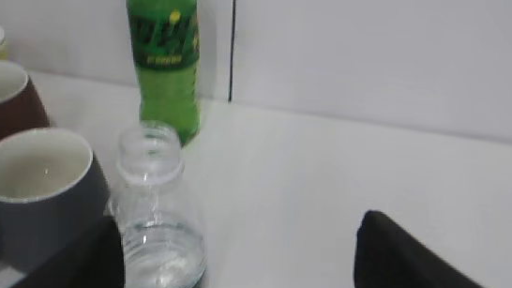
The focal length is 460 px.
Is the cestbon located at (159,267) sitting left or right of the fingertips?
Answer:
left
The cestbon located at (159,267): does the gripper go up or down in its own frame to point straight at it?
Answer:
down
